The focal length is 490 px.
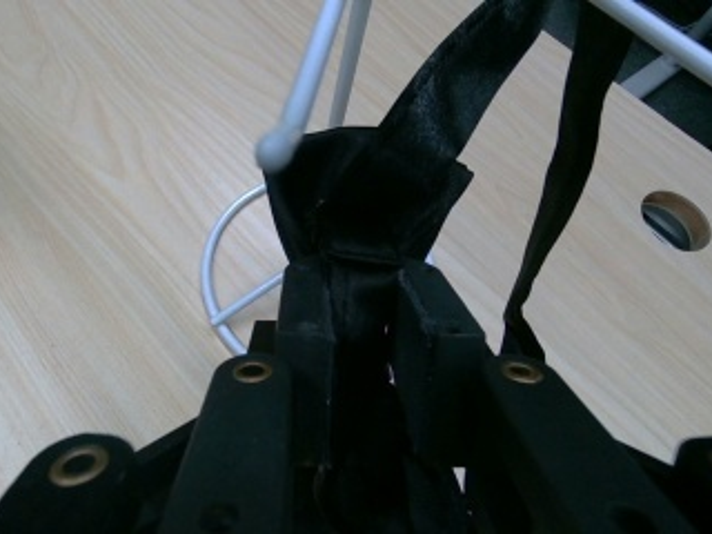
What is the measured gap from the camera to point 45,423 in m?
0.221

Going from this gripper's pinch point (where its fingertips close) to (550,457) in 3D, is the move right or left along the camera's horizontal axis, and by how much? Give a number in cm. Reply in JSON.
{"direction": "right", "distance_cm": 2.3}

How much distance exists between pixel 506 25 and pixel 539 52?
370mm

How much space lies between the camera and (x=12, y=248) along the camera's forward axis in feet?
0.839

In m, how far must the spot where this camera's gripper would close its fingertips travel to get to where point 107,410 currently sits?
0.181

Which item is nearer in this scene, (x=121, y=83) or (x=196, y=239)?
(x=196, y=239)

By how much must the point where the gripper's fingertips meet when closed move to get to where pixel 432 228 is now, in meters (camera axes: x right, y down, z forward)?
(0.018, -0.015, 0.000)

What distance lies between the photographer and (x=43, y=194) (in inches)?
10.78

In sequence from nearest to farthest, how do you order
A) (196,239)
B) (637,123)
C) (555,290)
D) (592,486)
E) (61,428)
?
(592,486) → (61,428) → (196,239) → (555,290) → (637,123)

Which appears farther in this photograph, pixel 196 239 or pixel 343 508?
pixel 196 239

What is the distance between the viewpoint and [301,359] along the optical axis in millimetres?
74

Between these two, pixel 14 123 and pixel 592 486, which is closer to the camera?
pixel 592 486

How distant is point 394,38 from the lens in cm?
38.9

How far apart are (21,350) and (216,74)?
223 mm

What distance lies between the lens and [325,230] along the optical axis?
10.2 centimetres

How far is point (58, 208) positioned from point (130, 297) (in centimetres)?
7.5

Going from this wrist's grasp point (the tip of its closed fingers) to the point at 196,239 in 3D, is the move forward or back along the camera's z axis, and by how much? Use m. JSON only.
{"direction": "forward", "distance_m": 0.167}

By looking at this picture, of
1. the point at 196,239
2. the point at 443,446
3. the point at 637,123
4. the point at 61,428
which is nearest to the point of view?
the point at 443,446

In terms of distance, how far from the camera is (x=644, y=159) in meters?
0.376

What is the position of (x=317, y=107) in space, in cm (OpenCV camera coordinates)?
(-2.8, -11.3, 34.3)

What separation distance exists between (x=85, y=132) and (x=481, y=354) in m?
0.312

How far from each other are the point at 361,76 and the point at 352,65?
21.8 cm

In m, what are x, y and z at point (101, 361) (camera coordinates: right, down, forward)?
(-0.132, 0.049, 0.239)

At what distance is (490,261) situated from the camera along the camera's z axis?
31.0 centimetres

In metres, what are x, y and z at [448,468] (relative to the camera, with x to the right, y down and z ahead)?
(0.015, 0.033, 0.081)

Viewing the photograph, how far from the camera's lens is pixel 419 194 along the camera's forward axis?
0.103 m

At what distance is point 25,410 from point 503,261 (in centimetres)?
27.8
